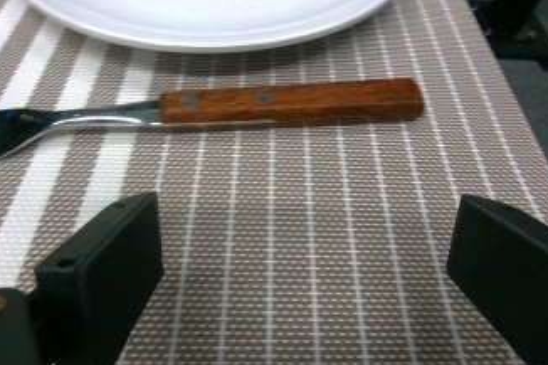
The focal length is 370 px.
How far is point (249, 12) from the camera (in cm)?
17.2
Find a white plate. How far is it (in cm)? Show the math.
Location: (291, 22)
Edges: (63, 23), (355, 23)
Size in the image = 355 - 63 = 292 px
Physical size ~ 11.5 cm
Distance = focal length * physical size / size in the image = 370 * 11.5 / 292 = 14.6 cm
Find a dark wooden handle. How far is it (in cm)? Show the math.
Location: (380, 100)
Edges: (160, 112), (420, 98)
Size in the image = sqrt((420 - 160)**2 + (112 - 98)**2) = 260 px
Physical size ~ 9.6 cm
Distance = focal length * physical size / size in the image = 370 * 9.6 / 260 = 13.7 cm
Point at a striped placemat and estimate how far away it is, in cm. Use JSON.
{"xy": [310, 305], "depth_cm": 10.3}
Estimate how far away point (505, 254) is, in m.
0.075
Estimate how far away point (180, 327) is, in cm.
9.9
